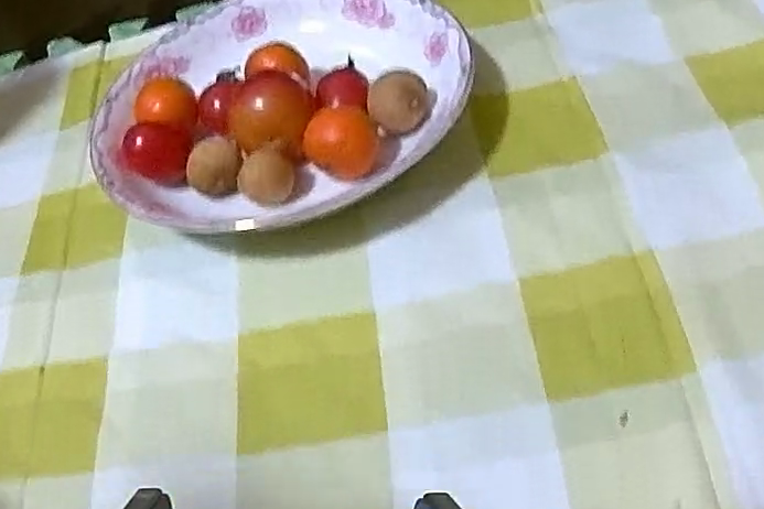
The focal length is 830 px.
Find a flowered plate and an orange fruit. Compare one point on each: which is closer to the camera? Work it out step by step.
Flowered plate: at (340, 20), depth ≈ 40.9 cm
Orange fruit: at (340, 139), depth ≈ 33.1 cm
Comparison: 33.1 < 40.9
Answer: orange fruit
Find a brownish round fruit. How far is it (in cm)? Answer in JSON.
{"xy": [395, 99], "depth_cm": 34.2}
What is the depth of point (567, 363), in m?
0.276
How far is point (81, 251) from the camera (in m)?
0.380
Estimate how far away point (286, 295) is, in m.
0.331
